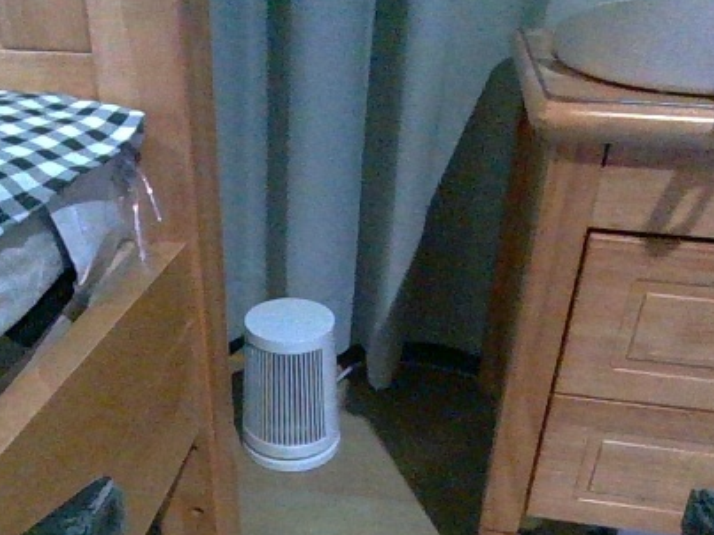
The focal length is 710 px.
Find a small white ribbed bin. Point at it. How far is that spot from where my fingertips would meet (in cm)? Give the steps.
Where the fingertips would meet: at (400, 509), depth ≈ 10.2 cm
Small white ribbed bin: at (291, 422), depth ≈ 91.0 cm
Ahead = object depth − fingertip depth = 91.0 − 10.2 = 80.8 cm
Right of the fingertips ≈ -6.9 cm
Down from the fingertips ≈ 5.8 cm
Distance = √(ahead² + right² + down²) = √(80.8² + (-6.9)² + 5.8²) = 81.3 cm
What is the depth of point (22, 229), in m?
0.350
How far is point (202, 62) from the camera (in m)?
0.485
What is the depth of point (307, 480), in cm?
90.3
